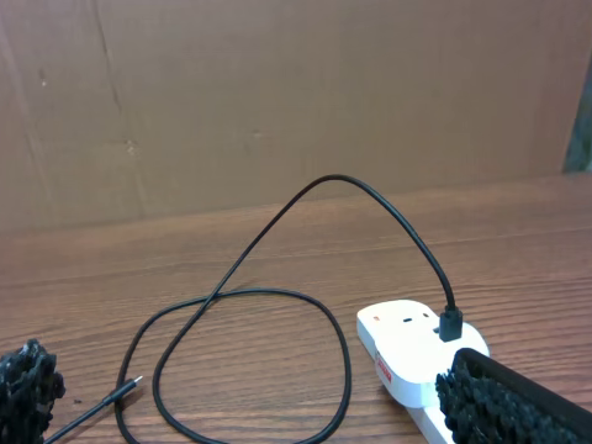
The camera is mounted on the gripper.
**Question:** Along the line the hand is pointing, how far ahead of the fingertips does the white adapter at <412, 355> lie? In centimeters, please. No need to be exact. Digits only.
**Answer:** 13

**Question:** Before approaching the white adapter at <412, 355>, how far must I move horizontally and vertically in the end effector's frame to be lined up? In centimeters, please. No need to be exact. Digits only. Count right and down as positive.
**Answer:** (10, 12)

